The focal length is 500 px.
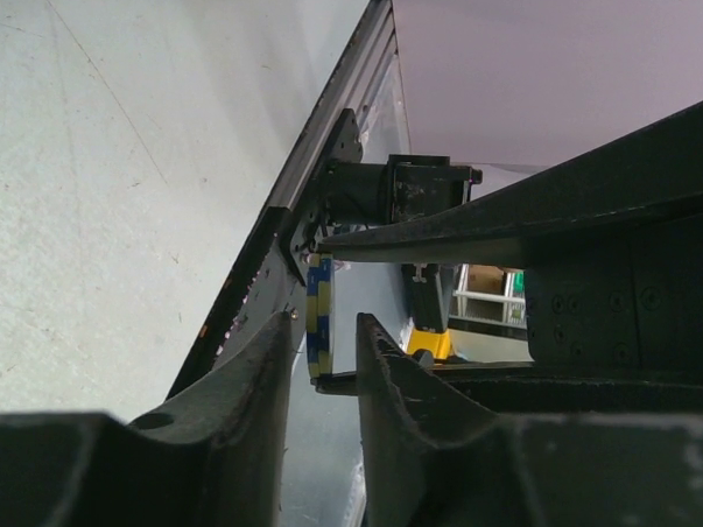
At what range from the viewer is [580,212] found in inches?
4.95

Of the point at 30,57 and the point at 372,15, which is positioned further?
the point at 372,15

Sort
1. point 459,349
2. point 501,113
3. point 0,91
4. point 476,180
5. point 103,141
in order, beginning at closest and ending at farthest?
point 0,91
point 103,141
point 476,180
point 501,113
point 459,349

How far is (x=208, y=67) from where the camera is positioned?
32.3 centimetres

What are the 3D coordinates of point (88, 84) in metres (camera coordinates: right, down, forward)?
(-0.129, -0.087, 0.236)

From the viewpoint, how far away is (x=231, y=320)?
0.38 metres

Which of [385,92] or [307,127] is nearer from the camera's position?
[307,127]

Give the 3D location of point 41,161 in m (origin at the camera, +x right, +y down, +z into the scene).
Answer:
(-0.140, -0.046, 0.217)

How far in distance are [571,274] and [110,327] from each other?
0.23 meters

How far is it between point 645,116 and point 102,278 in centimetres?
71.3

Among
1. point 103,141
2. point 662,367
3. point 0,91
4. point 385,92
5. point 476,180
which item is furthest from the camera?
point 385,92

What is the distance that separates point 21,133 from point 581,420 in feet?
0.80

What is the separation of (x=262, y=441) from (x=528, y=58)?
0.71 meters

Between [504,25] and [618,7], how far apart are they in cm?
12.8

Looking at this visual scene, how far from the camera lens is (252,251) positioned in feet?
1.36

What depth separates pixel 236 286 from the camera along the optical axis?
0.40 m

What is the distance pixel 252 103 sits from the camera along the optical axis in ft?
1.24

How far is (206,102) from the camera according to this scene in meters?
0.33

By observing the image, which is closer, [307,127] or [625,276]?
[625,276]

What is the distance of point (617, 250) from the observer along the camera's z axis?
5.72 inches

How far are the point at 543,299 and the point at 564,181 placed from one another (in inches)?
2.21

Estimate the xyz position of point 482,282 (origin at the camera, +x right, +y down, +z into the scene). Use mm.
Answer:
(1063, 158, 4165)

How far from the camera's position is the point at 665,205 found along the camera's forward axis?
0.376 feet
